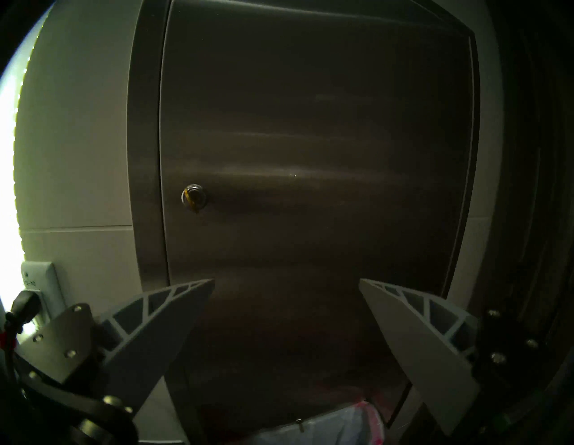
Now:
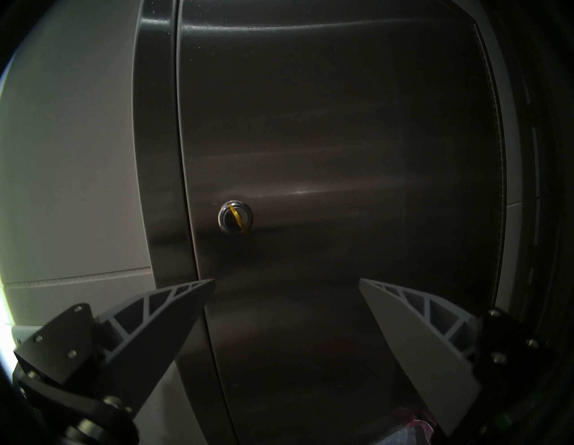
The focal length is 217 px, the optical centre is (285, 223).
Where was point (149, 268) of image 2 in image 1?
[130, 226]
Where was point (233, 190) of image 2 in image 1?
[195, 176]
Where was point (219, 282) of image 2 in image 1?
[181, 242]
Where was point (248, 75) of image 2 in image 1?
[215, 88]
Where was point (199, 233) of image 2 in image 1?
[168, 205]
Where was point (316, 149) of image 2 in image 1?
[266, 149]
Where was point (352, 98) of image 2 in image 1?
[304, 108]
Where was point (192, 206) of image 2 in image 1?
[164, 185]
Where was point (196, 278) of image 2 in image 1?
[164, 237]
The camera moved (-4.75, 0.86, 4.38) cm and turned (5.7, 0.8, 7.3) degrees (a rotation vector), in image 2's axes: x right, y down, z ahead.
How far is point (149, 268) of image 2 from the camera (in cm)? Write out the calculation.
In image 1: (130, 226)
Lens distortion: too large to triangulate
Estimated depth ≈ 12.4 cm
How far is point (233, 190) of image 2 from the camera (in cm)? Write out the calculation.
In image 1: (195, 176)
Lens distortion: small
Without the rotation = (195, 176) rotated by (-5.7, -0.8, -7.3) degrees = (189, 210)
Shift in x = 189 − 233 = -44 px
Pixels from centre = 189 − 285 = -96 px
Depth = (focal length × move right − pixels from centre × move ahead) ÷ shift = (217 × (-4.75) − (-96) × 4.38) ÷ (-44) = (-1030.75 − (-420.48)) ÷ (-44) = -610.27 ÷ (-44) = 13.9 cm
